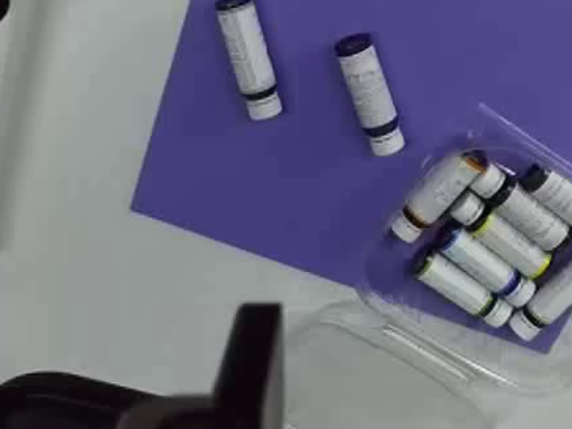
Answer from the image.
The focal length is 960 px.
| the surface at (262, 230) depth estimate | 27.3 in |
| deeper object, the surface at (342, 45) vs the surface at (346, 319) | the surface at (346, 319) |
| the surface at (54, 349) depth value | 30.0 in |
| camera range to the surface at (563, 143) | 25.0 in |
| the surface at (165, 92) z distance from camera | 25.7 in |
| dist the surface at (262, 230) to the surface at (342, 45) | 6.1 in |
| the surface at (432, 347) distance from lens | 28.3 in |
